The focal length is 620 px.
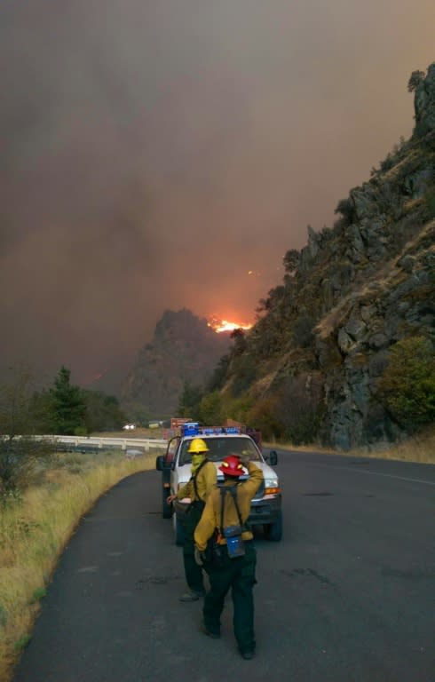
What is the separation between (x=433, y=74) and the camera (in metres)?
58.7

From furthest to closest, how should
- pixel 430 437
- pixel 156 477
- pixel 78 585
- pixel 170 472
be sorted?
1. pixel 430 437
2. pixel 156 477
3. pixel 170 472
4. pixel 78 585

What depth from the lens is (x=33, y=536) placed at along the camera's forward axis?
32.9 feet

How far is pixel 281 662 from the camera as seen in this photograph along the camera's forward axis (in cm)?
480

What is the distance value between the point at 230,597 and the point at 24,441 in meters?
14.9

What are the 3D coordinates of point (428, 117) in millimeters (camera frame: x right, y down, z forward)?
(19333, -20473, 57000)

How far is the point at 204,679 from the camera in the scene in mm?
4543

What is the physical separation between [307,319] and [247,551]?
57.1 metres

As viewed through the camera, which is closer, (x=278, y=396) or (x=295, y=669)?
(x=295, y=669)

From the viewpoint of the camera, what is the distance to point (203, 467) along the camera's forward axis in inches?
263

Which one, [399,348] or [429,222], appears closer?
[399,348]

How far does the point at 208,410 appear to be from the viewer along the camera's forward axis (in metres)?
77.9

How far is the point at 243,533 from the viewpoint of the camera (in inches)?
202

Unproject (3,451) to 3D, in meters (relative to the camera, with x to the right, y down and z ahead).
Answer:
(-6.82, 3.52, 19.78)

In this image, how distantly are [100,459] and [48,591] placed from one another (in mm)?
30656

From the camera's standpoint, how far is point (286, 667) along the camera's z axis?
4715mm

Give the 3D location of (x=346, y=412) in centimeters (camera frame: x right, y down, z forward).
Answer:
(767, 424, 3691)

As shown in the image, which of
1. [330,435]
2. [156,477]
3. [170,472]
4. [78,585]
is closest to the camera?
[78,585]

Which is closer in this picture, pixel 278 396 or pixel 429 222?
pixel 429 222

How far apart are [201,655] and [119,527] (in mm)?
6828

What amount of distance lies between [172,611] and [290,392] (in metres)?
42.1

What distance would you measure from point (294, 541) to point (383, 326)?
28.6 m

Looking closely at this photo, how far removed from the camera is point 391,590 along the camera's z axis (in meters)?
6.67
